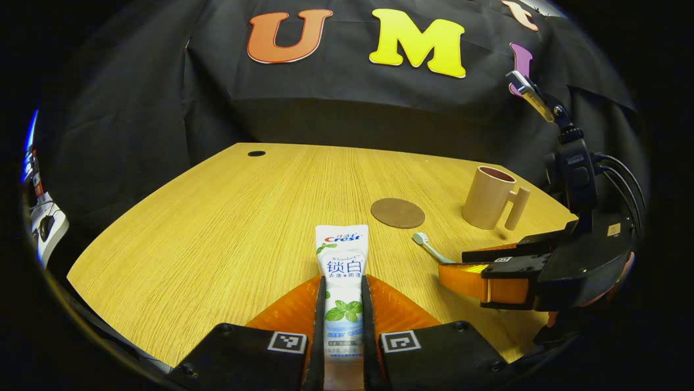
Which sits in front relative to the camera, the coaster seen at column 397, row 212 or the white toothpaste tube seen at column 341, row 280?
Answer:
the white toothpaste tube
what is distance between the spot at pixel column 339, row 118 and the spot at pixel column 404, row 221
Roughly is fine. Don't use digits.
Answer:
forty-eight centimetres
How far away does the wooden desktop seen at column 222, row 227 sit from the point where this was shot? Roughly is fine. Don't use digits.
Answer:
twenty-seven centimetres
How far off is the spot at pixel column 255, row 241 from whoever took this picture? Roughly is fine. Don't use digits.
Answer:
twenty-five centimetres
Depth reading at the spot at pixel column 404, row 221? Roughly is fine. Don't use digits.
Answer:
thirty-two centimetres
